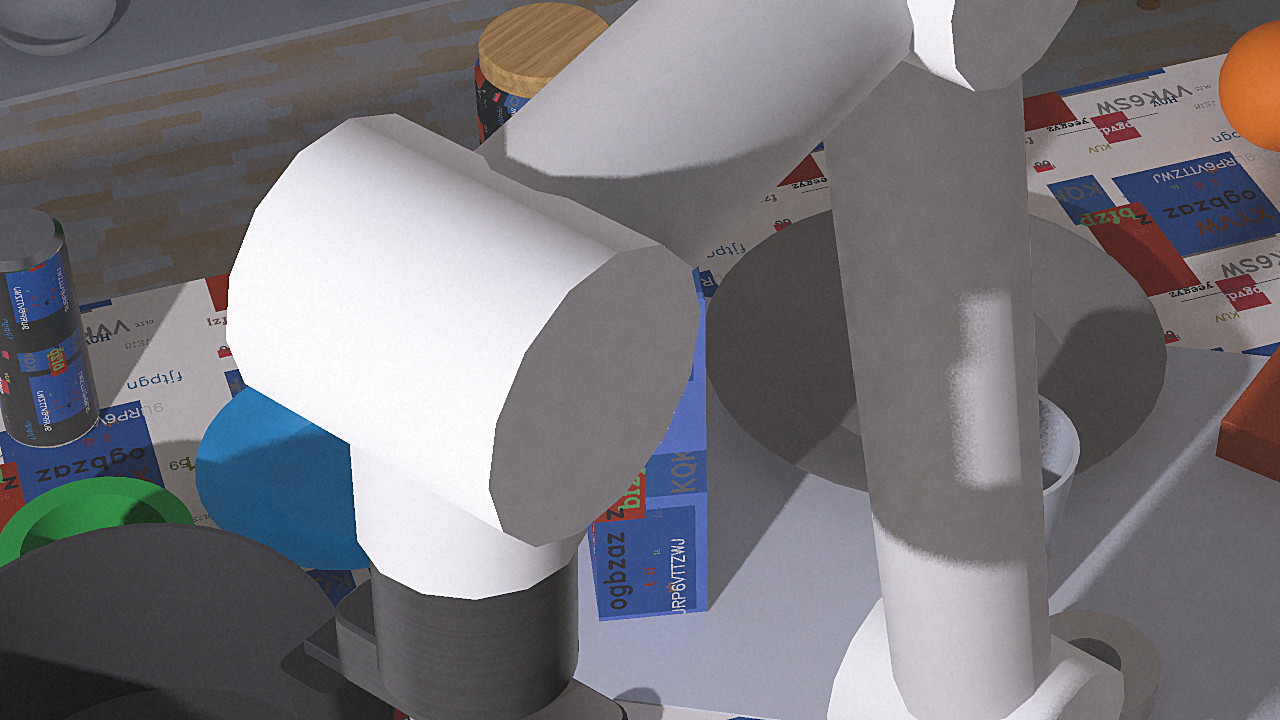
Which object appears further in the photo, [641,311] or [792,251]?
[792,251]

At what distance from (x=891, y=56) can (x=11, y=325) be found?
0.781m

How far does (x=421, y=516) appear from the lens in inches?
29.55

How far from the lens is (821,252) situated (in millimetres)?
1625

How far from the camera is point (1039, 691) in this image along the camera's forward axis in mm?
1136

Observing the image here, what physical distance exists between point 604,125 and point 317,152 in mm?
77

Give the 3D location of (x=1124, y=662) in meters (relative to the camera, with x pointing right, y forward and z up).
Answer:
(0.240, 1.373, -0.150)

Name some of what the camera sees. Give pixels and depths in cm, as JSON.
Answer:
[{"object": "can", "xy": [41, 335], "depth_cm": 148.0}]

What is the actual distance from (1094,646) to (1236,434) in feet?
0.564

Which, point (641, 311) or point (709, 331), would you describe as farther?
point (709, 331)

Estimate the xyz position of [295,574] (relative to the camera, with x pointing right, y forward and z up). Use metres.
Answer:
(-0.162, 1.304, -0.101)

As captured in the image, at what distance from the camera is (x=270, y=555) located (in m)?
1.311

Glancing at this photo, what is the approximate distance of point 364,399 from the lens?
0.719m

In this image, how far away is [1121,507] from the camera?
148.1 cm

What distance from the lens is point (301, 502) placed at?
149.2cm

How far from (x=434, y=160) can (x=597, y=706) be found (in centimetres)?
17.9

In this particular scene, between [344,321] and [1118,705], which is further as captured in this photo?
[1118,705]

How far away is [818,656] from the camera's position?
140.6 cm
